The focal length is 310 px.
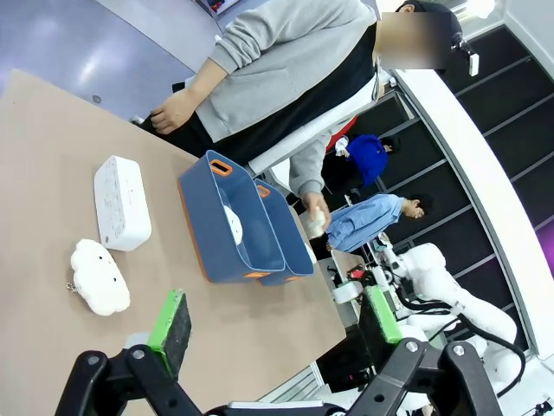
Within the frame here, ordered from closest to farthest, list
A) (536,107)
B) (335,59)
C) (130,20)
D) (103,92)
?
(335,59)
(103,92)
(130,20)
(536,107)

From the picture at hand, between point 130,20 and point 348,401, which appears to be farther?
point 130,20

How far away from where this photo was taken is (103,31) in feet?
6.754

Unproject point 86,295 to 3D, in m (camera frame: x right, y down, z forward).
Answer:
(-0.230, 0.099, 0.322)

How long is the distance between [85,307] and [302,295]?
0.724 meters

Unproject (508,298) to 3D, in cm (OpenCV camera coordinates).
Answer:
(318.8, 118.0, 337.2)

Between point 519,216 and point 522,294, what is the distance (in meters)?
1.067

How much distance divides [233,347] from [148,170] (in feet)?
1.253

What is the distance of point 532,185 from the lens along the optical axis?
333.4 cm

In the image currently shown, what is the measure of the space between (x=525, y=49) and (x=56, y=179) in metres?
5.959

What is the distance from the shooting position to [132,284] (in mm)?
425

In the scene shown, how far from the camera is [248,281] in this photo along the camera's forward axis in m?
0.713

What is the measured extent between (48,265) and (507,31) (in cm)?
615.8

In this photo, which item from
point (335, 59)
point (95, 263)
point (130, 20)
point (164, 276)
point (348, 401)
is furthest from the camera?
point (130, 20)

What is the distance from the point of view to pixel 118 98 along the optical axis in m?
1.963

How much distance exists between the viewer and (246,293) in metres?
0.693

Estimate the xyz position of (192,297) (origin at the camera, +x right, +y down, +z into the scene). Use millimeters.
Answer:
(-149, 150, 530)

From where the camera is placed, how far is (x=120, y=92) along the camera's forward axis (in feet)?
6.604

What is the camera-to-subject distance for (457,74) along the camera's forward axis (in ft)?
13.149

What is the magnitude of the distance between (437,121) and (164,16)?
3944mm

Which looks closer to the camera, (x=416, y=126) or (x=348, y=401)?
(x=348, y=401)

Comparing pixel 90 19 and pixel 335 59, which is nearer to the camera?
pixel 335 59

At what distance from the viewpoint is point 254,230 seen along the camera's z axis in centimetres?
78.3
